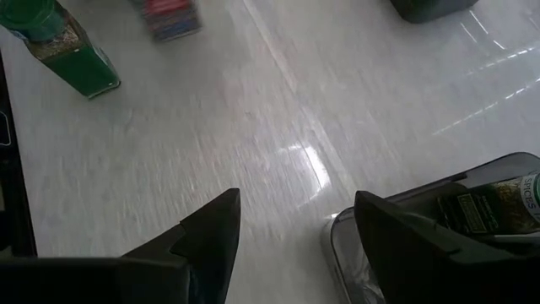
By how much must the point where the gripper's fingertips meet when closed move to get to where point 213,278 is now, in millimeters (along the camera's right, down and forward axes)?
(-27, 15, -37)

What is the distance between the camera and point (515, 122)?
32.7cm

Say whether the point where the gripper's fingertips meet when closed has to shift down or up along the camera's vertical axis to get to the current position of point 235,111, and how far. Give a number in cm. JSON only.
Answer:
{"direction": "up", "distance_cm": 6.9}

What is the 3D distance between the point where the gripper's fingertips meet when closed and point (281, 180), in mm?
192

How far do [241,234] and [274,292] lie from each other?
64 millimetres

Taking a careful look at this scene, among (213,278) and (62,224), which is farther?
(62,224)

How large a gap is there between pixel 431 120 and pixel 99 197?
388 mm

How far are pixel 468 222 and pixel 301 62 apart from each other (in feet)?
0.827

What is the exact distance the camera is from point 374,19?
0.374 m

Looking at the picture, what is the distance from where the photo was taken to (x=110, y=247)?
0.276 metres

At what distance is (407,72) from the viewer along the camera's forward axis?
0.348 metres

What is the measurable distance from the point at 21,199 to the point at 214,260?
0.335 meters

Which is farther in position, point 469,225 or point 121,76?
point 121,76

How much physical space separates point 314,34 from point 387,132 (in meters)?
0.162

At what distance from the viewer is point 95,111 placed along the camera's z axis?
12.75 inches

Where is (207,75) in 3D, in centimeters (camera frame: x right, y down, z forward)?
(-8.3, -9.7, 34.1)

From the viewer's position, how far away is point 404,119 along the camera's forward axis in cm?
32.6

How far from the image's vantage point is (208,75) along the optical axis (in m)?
0.341

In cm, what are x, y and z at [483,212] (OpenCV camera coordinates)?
(18.0, 5.1, 23.3)

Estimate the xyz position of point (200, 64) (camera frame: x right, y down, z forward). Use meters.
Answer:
(-0.094, -0.112, 0.347)

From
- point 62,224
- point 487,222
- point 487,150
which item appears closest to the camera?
point 487,222

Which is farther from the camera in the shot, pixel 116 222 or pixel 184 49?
pixel 184 49

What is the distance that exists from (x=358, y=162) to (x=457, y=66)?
0.640 feet

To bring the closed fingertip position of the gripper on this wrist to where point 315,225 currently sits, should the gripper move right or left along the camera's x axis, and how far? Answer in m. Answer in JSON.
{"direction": "right", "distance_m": 0.032}

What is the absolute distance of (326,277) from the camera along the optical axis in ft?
0.884

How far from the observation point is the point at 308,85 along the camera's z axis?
1.113ft

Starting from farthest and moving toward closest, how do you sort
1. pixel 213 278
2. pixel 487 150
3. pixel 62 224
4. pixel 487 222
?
pixel 487 150 > pixel 62 224 > pixel 487 222 > pixel 213 278
